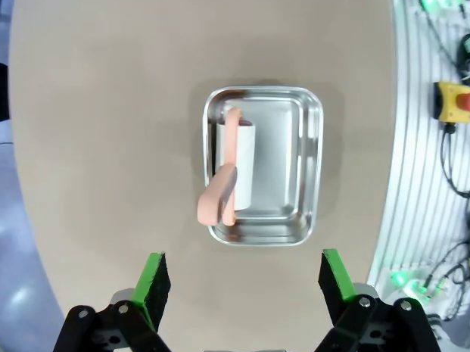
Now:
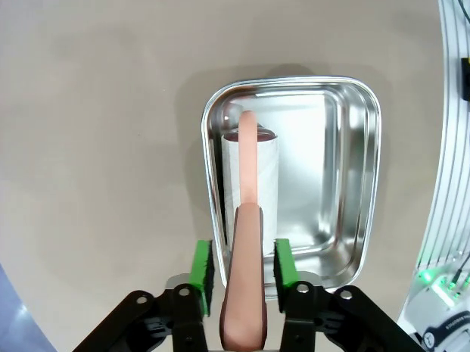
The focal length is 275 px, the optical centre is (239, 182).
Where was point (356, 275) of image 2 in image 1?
[308, 236]
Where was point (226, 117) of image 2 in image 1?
[222, 112]
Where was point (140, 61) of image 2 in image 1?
[167, 69]
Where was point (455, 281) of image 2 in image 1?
[426, 286]
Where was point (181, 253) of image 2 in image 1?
[179, 213]
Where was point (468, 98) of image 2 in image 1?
[437, 117]
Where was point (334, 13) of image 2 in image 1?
[304, 44]
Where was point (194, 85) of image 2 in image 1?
[202, 90]
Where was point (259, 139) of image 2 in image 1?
[240, 124]
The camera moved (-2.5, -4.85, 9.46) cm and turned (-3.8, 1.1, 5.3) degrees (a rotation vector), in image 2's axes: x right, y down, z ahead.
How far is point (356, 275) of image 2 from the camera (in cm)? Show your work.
In image 1: (308, 236)
Lens distortion: too large to triangulate
Depth ≈ 22.3 cm
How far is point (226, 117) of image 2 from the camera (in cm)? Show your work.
In image 1: (222, 112)
Lens distortion: small
With the camera's turn undone = (222, 112) rotated by (3.8, -1.1, -5.3) degrees = (209, 94)
Shift in y = 94 − 117 = -23 px
Pixels from centre = 94 − 182 = -88 px
Depth = (focal length × move down − pixels from centre × move ahead) / shift = (275 × (-4.85) − (-88) × 9.46) / (-23) = (-1333.75 − (-832.48)) / (-23) = -501.27 / (-23) = 21.8 cm
